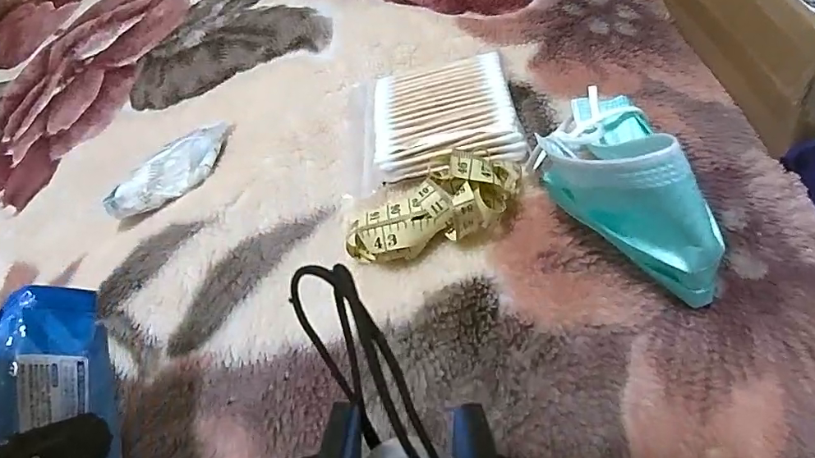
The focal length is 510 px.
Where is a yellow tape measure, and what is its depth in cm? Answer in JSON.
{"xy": [465, 194], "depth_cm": 18.8}
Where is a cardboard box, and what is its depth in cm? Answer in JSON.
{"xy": [803, 50], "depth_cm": 15.1}
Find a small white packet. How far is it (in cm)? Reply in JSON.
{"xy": [186, 162], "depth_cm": 28.3}
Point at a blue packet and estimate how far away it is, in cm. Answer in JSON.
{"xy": [45, 343], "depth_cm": 14.9}
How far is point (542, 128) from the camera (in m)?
0.236
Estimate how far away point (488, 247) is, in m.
0.210
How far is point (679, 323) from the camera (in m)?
0.167
